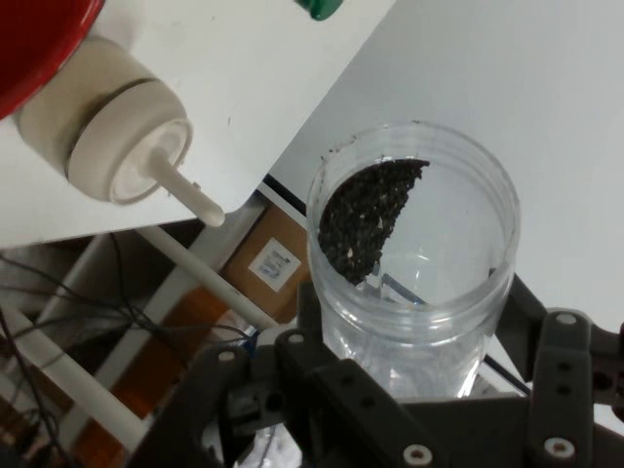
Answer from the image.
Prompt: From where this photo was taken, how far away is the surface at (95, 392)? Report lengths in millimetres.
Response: 848 mm.

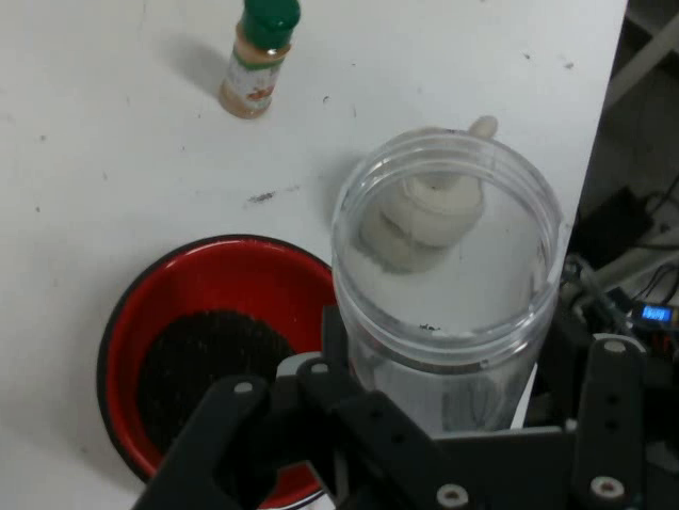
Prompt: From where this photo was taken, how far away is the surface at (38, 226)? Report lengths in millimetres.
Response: 395 mm.

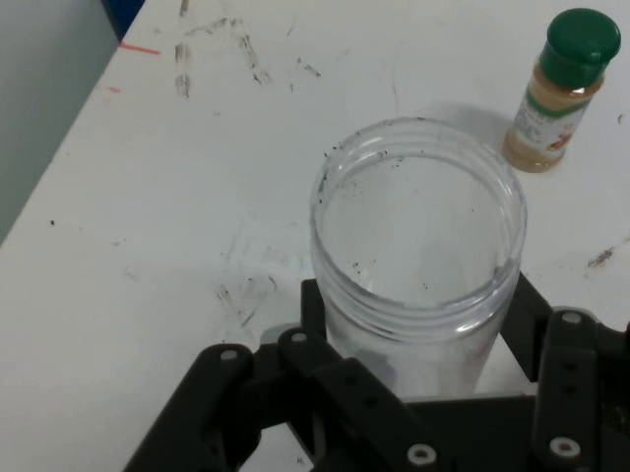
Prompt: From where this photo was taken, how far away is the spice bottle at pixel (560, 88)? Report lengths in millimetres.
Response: 313 mm.

